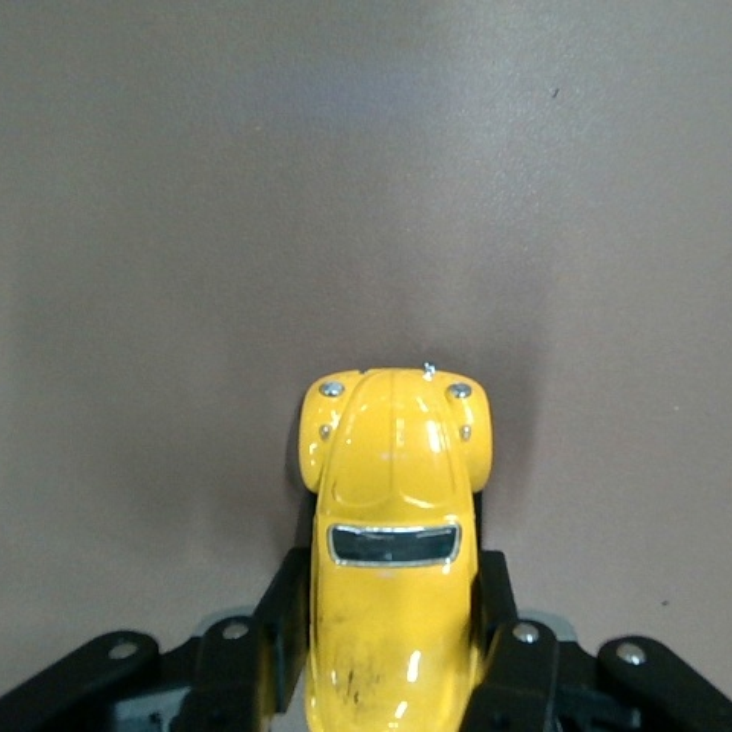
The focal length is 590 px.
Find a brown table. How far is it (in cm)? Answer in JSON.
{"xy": [679, 229], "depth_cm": 16.2}
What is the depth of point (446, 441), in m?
0.13
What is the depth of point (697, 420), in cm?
16.6
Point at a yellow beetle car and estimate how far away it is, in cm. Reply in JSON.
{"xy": [391, 534], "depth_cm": 12.4}
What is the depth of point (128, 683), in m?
0.10
